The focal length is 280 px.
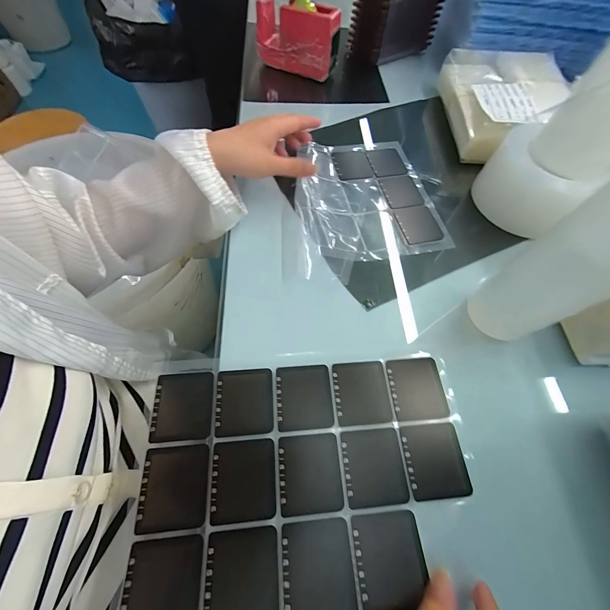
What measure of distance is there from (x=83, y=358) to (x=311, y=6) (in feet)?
1.897

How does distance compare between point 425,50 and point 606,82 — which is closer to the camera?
point 606,82

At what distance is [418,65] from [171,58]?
2.988ft

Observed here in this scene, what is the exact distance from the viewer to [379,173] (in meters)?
0.388

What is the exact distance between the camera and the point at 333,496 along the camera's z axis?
0.220m

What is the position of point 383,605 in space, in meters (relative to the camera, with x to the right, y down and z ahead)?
(0.053, 0.204, 0.189)

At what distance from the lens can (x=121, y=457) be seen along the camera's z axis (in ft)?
0.927

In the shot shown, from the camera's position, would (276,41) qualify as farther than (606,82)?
Yes

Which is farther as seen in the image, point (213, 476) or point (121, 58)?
point (121, 58)

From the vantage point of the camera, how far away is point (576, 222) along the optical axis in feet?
0.639

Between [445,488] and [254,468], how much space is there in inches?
6.17

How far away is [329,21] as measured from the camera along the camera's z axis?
41.3 centimetres

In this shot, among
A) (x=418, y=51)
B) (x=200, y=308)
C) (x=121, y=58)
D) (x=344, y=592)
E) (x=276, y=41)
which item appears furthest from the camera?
(x=121, y=58)

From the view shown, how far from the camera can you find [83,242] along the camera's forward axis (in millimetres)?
283

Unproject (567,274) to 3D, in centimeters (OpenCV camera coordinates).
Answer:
(19.6, -2.3, 20.8)

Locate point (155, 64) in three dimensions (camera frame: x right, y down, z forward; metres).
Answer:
(-0.530, -0.853, 0.988)

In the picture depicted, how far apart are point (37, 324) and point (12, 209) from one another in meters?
0.095

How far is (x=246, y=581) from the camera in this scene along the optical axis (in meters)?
0.193

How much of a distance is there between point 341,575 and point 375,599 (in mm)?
25

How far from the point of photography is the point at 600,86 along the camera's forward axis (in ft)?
0.762

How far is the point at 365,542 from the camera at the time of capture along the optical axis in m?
0.207

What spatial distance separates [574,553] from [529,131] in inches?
17.92

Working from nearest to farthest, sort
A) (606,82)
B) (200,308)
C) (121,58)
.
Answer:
(606,82) → (200,308) → (121,58)
